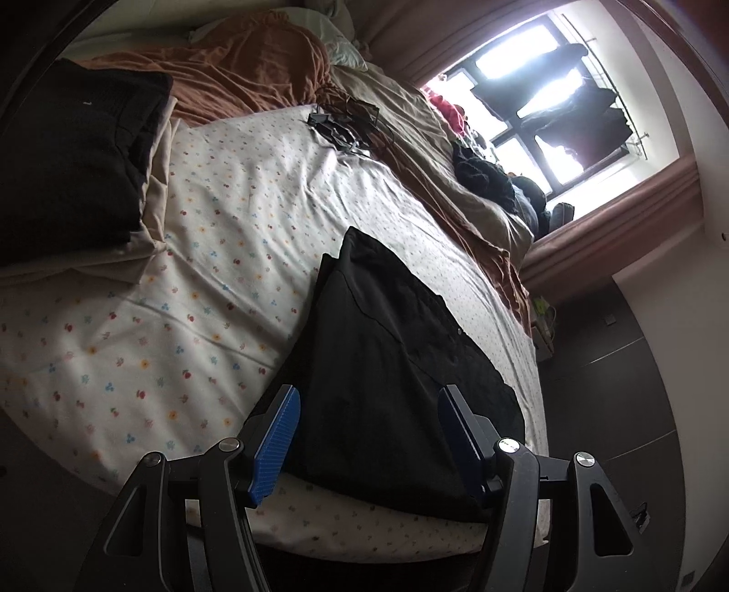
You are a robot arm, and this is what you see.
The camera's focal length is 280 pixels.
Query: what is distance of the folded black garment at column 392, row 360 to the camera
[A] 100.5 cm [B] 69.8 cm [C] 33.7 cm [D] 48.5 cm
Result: [C] 33.7 cm
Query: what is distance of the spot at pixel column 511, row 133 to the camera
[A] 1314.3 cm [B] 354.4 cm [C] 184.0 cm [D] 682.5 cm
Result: [C] 184.0 cm
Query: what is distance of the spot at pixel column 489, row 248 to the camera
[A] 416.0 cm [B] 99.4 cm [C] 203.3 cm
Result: [B] 99.4 cm
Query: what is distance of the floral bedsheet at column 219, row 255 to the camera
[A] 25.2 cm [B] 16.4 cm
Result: [A] 25.2 cm
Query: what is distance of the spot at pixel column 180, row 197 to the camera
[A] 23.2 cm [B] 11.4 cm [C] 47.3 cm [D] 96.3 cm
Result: [A] 23.2 cm
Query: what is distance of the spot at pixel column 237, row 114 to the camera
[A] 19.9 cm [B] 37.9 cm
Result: [B] 37.9 cm
